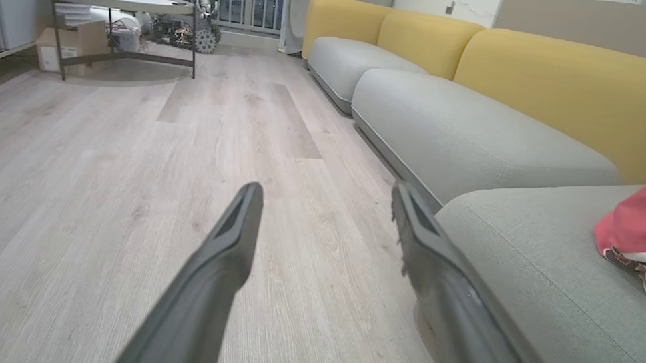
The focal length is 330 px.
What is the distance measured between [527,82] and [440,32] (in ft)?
2.582

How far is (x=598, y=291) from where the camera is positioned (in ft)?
1.457

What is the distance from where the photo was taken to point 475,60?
1.738 metres

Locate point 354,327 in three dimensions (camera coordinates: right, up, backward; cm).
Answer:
(7.0, -32.6, -76.3)

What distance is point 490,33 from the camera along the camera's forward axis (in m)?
1.692

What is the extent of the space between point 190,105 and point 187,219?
0.975 meters

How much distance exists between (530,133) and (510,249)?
720mm

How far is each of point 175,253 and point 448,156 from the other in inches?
33.37

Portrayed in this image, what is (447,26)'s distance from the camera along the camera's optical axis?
77.27 inches

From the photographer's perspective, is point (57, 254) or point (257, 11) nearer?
point (57, 254)

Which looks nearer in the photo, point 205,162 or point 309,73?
point 205,162

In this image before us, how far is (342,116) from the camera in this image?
200.9cm

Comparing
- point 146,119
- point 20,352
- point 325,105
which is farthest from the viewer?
point 325,105

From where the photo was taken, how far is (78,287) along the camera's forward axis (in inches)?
29.03

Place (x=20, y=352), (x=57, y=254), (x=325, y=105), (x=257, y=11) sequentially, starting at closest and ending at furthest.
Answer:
(x=20, y=352) < (x=57, y=254) < (x=325, y=105) < (x=257, y=11)

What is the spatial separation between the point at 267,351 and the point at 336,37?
2635 millimetres

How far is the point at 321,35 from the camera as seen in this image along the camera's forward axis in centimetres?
276.7

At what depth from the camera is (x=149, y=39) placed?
2888mm

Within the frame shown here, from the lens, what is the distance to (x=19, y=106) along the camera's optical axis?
1.410 meters

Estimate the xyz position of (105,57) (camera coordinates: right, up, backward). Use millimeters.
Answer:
(-1324, 755, -1947)

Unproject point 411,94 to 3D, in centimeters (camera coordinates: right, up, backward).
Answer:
(37.4, 37.1, -135.3)

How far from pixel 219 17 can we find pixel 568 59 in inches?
129.56

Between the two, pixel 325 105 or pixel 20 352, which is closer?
pixel 20 352
